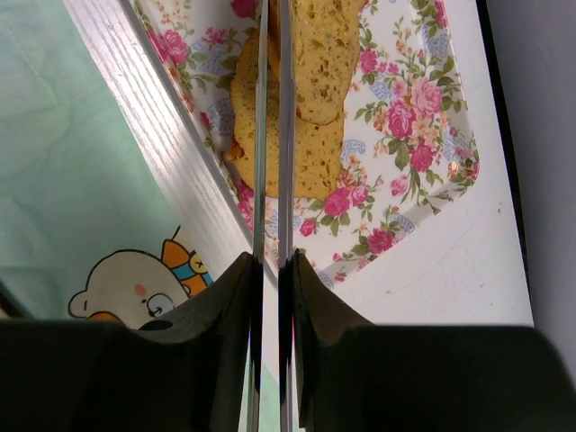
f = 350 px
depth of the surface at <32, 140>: 18.5 cm.
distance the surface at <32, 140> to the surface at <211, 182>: 9.9 cm.
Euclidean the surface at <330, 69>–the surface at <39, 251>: 19.0 cm.
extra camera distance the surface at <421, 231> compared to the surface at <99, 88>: 12.9 cm.
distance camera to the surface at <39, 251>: 19.6 cm.
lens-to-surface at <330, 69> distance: 18.7 cm.
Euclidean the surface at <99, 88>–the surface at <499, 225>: 38.2 cm.
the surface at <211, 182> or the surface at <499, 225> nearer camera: The surface at <211, 182>.
